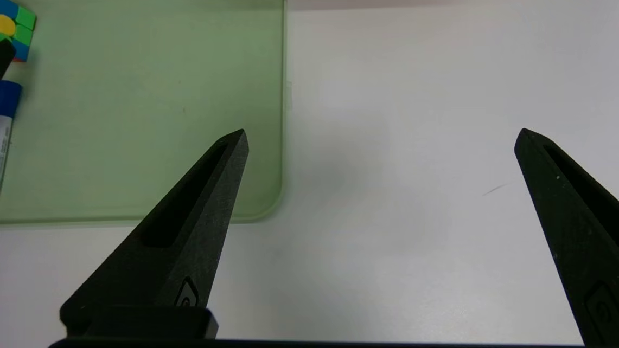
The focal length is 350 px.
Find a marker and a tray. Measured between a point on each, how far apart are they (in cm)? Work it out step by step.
Marker: pixel (11, 89), depth ≈ 36.3 cm
Tray: pixel (150, 75), depth ≈ 37.3 cm
Difference in the image plane ≈ 14.0 cm
Depth difference = 37.3 - 36.3 = 1.0 cm
Straight-line distance = √(difference in the image plane² + depth difference²) = √(14.0² + 1.0²) = 14.0 cm
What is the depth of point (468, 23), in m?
0.374
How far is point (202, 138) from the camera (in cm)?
35.5
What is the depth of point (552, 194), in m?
0.097
